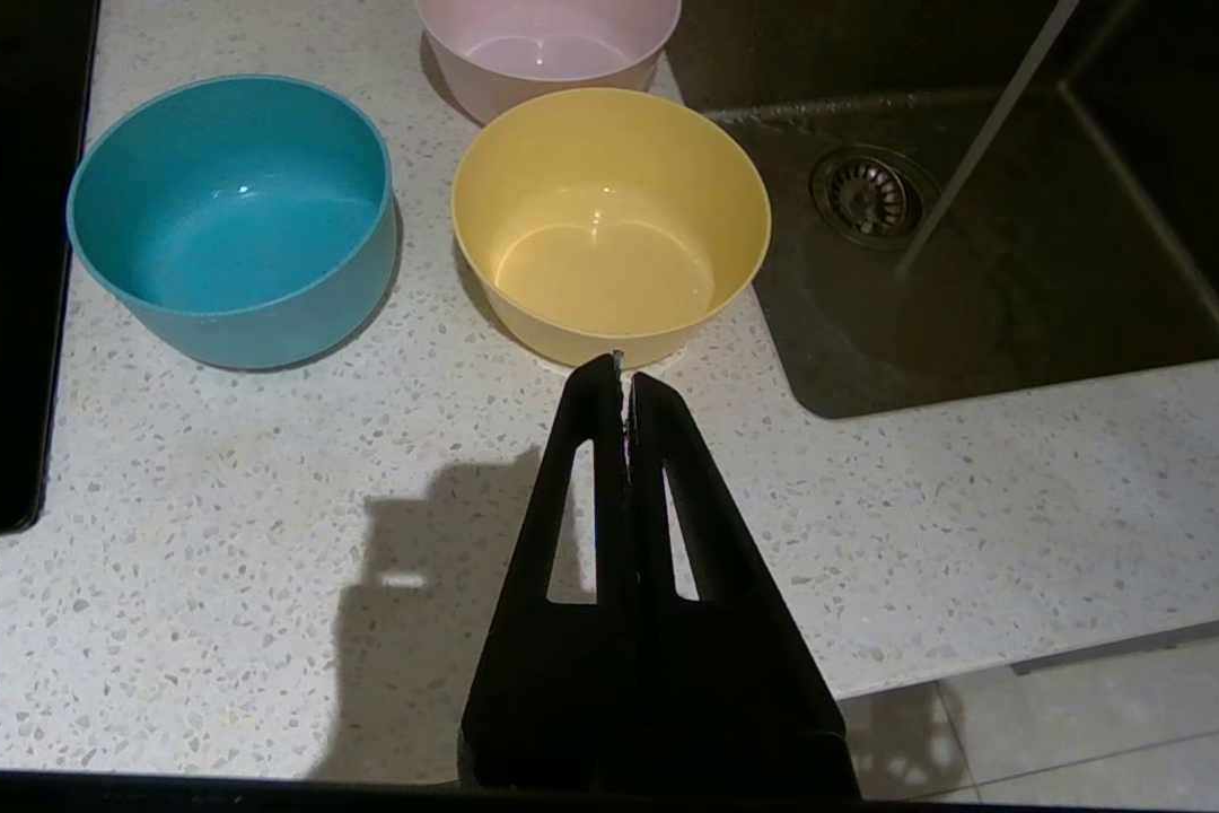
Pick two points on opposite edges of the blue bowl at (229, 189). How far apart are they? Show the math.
Real size ≈ 12.3 cm
Opposite edges: (217, 78), (249, 371)
Size in the image = sqrt((249 - 217)^2 + (371 - 78)^2) = 295 px
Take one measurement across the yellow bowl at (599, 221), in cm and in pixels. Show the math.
Real size ≈ 11.9 cm
Opposite edges: (495, 313), (711, 124)
Size in the image = sqrt((711 - 495)^2 + (313 - 124)^2) = 287 px
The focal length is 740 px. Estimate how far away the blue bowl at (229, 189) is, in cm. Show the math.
Distance = focal length * real size / size in the image = 740 * 12.3 / 295 = 30.9 cm
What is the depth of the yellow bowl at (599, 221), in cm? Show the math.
Distance = focal length * real size / size in the image = 740 * 11.9 / 287 = 30.7 cm
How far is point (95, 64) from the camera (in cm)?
36.8
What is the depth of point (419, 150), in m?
0.358
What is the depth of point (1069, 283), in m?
0.354
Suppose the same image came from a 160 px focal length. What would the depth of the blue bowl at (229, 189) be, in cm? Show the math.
Distance = focal length * real size / size in the image = 160 * 12.3 / 295 = 6.7 cm
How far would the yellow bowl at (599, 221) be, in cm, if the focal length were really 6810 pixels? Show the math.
Distance = focal length * real size / size in the image = 6810 * 11.9 / 287 = 282.4 cm
